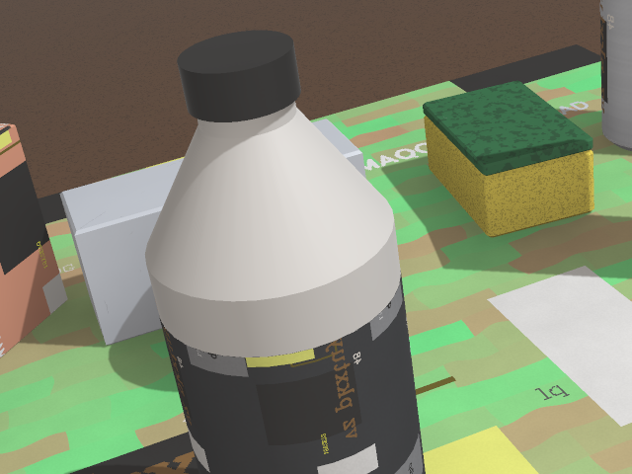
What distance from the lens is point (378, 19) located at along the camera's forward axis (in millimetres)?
3098

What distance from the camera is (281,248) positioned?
274 mm

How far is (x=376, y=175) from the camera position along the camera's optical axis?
0.597 metres

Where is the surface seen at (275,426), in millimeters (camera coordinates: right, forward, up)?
(-11, 294, -51)

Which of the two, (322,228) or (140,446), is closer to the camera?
(322,228)

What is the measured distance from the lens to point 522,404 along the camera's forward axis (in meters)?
0.413

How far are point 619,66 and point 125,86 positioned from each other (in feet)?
8.100

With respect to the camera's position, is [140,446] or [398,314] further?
[140,446]

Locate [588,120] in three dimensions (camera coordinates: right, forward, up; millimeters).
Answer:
(154, 619, 66)

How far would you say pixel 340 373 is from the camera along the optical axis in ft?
0.949

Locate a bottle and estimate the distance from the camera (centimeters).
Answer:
[279, 281], 27.4 centimeters

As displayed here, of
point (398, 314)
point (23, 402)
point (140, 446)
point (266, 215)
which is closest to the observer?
point (266, 215)

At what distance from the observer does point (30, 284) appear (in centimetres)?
50.3

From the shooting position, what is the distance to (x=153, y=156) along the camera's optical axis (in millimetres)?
2489

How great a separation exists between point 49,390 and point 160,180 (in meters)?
0.104

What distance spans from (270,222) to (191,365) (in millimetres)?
49

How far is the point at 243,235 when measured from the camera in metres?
0.275
